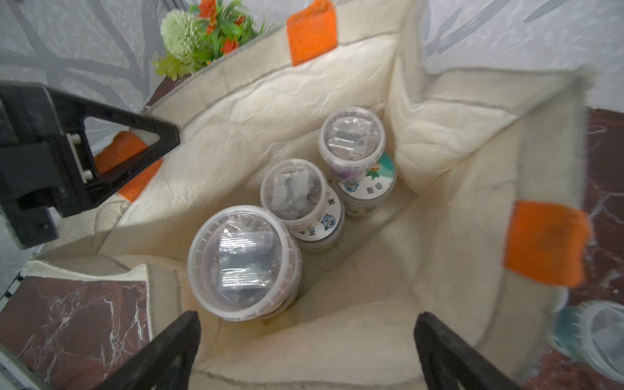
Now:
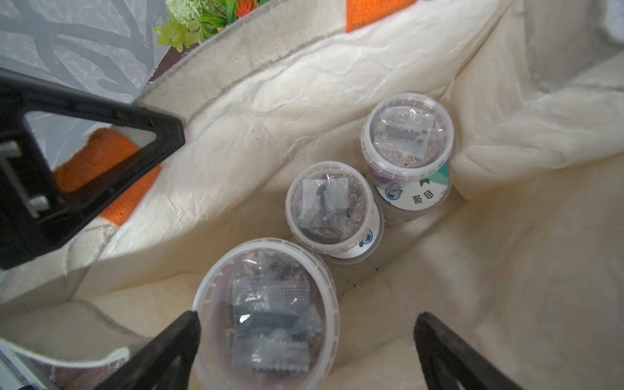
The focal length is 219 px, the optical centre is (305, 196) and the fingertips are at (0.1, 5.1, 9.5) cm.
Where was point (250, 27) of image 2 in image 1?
[225, 64]
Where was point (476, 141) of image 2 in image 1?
[401, 141]
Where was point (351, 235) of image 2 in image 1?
[310, 211]
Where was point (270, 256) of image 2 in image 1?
[246, 218]
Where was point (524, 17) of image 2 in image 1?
[401, 56]
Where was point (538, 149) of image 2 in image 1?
[437, 144]
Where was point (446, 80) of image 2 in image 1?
[379, 98]
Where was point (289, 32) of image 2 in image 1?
[253, 66]
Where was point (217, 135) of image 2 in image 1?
[204, 139]
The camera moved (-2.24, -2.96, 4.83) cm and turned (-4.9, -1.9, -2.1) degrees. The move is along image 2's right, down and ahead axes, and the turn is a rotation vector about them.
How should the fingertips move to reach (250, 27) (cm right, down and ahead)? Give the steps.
In image 1: (225, 64)
Lens distortion: small, but non-square pixels can throw off triangulation
Depth ~ 11.2 cm
Right of the camera ~ -2.8 cm
Down from the camera ~ -8.0 cm
Offset = (right, down, depth) - fingertips = (-2.8, -8.0, 11.2) - (0.1, 5.1, 9.5) = (-2.9, -13.1, 1.7) cm
Between the fingers? no
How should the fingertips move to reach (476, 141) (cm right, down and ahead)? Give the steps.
In image 1: (401, 141)
Lens distortion: small
Corrected for the turn = (401, 141) rotated by (4.9, 1.9, 2.1) degrees = (415, 123)
Disparity in x = 415 - 476 = -61 px
Pixels from centre = 415 - 305 = 110 px
Depth = (focal length * move right - pixels from centre * move ahead) / disparity = (219 * (-2.24) - 110 * 4.83) / (-61) = (-490.56 - 531.3) / (-61) = -1021.86 / (-61) = 16.8 cm
Right of the camera ~ 13.2 cm
Down from the camera ~ -3.9 cm
Offset = (right, down, depth) - fingertips = (13.2, -3.9, 16.8) - (0.1, 5.1, 9.5) = (13.1, -9.0, 7.3) cm
Between the fingers? no
